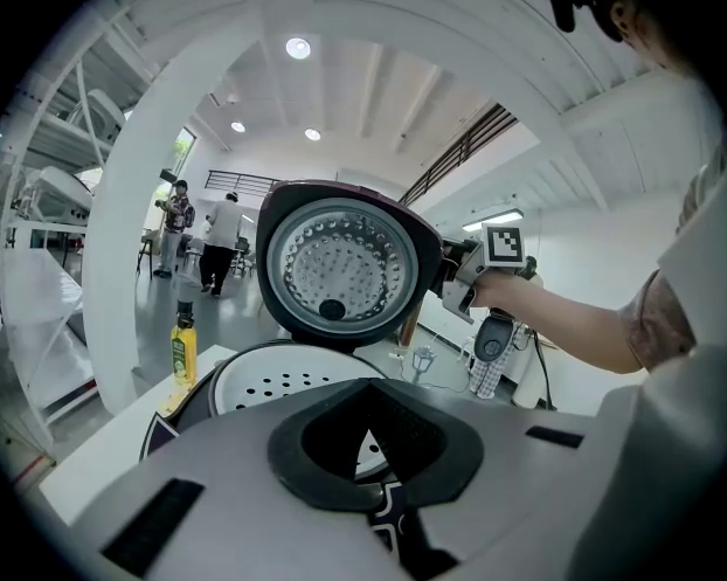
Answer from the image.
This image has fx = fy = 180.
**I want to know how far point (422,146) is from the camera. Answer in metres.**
5.178 m

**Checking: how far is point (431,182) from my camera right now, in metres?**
3.327 m

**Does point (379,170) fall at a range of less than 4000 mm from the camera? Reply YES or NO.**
NO

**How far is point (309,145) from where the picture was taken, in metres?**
5.332 m

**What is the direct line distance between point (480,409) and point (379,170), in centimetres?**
749.5 cm

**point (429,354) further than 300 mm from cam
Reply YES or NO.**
YES

